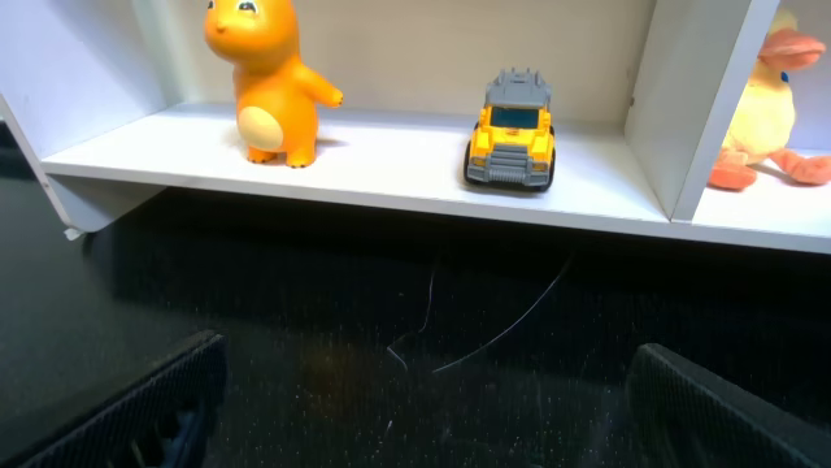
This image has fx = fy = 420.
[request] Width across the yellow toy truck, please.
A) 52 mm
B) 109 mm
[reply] A
